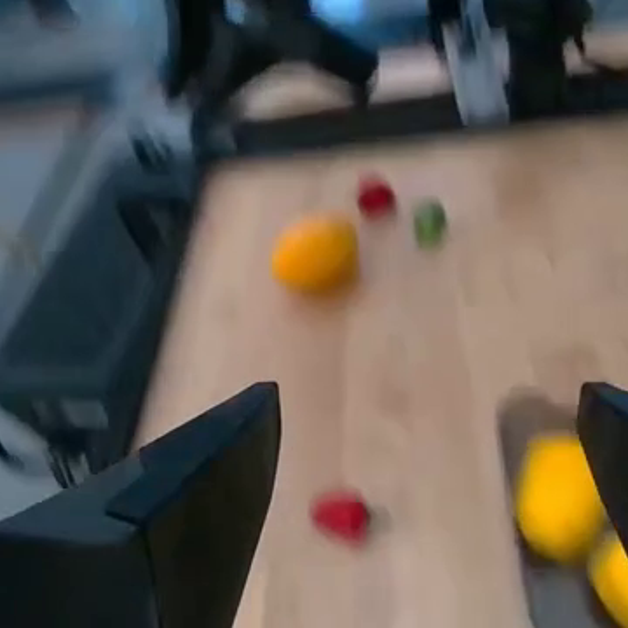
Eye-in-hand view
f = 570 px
The yellow lemon at <560, 515> lies ahead of the gripper tips, along the gripper axis, by 154 mm.
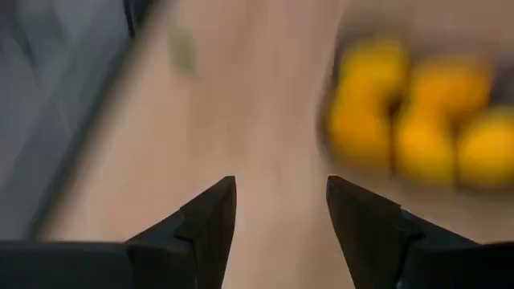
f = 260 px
The yellow lemon at <486, 140> lies ahead of the gripper tips, along the gripper axis, by 112 mm.
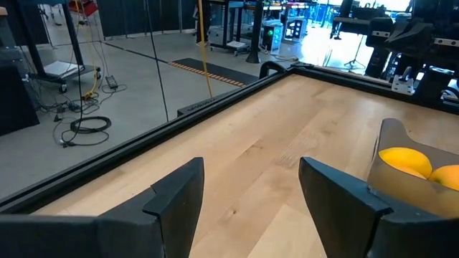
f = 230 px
The yellow lemon at <400, 157> lies ahead of the gripper tips, along the gripper axis, by 173 mm.
